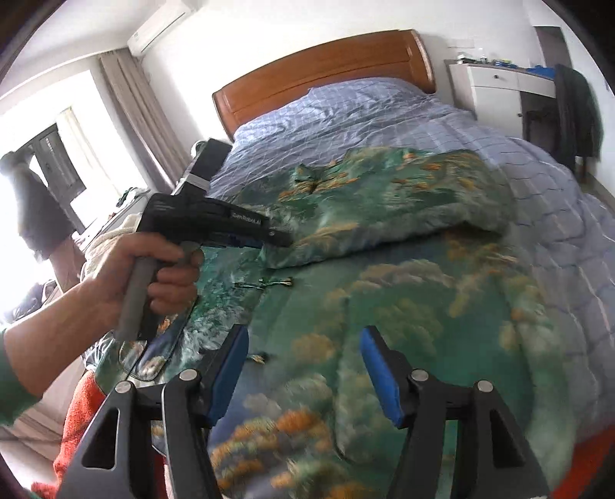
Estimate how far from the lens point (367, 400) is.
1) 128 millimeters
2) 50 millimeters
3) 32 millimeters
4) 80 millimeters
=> 1
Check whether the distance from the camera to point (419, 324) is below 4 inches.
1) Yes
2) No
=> 2
